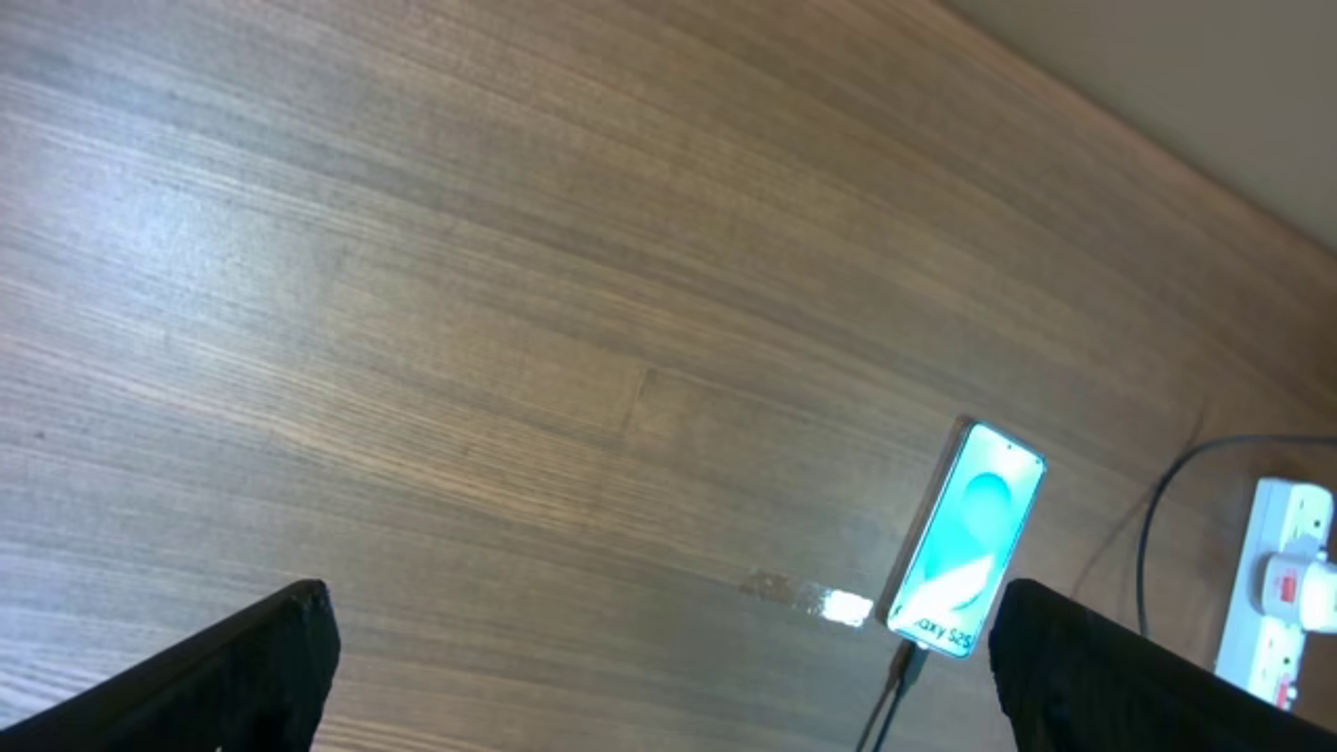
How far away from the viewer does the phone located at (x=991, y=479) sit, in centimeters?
about 44.4 centimeters

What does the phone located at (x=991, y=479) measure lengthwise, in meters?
about 0.144 meters

